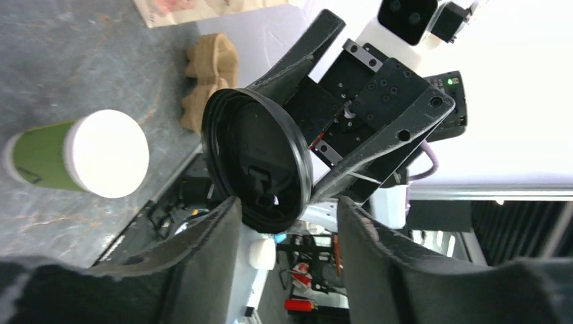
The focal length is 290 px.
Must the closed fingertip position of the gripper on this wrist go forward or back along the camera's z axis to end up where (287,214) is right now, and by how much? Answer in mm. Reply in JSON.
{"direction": "forward", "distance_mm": 24}

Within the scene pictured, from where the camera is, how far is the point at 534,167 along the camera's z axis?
736 millimetres

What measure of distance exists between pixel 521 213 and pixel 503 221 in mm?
405

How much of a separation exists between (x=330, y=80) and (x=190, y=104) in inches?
15.47

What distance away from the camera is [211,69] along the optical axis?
55.9 centimetres

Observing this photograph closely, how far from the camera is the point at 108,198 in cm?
41.2

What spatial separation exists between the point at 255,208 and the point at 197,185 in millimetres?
393

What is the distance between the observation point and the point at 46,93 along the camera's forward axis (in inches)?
13.16

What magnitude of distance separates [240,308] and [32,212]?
24.64 inches

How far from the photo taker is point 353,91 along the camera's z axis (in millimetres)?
247

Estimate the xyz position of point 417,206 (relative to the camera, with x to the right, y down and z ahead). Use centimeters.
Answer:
(43.5, 15.2, 100.6)

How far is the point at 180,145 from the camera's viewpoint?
1.889 ft

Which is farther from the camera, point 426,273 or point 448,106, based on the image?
point 448,106

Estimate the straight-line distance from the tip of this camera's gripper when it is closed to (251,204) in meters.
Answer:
0.052

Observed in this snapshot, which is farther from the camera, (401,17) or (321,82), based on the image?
(321,82)

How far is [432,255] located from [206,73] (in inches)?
22.19

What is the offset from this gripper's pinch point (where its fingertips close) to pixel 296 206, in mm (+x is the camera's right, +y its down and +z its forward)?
(5, 6, 19)

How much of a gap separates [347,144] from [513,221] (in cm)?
413.8

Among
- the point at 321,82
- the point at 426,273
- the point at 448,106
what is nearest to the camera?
the point at 426,273

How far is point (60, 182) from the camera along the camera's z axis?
0.280m

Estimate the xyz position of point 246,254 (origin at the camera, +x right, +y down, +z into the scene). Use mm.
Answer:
(-133, 272, 866)

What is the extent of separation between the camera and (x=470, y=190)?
80.6 centimetres

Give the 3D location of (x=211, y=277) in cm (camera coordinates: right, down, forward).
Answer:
(-2.6, 3.7, 9.5)

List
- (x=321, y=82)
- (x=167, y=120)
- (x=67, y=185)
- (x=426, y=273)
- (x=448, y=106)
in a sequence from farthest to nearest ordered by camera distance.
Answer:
1. (x=167, y=120)
2. (x=67, y=185)
3. (x=321, y=82)
4. (x=448, y=106)
5. (x=426, y=273)

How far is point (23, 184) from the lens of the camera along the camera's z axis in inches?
12.16

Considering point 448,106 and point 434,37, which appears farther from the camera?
point 434,37

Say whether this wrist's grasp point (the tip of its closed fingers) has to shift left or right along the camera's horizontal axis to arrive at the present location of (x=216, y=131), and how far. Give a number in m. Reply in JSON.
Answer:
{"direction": "left", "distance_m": 0.047}
